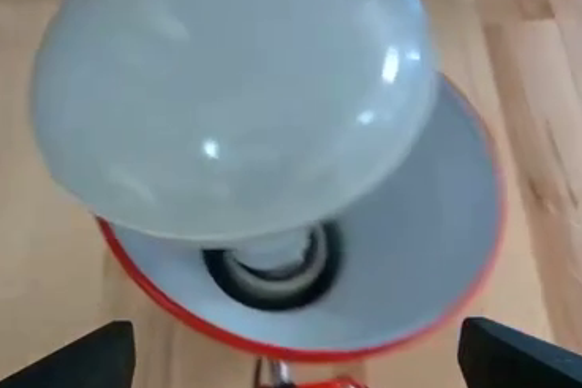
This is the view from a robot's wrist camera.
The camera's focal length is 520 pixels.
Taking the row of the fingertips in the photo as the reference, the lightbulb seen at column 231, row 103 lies above it.
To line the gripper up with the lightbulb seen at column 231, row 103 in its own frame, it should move 17mm left and 48mm up.
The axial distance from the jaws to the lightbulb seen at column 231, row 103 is 16mm.
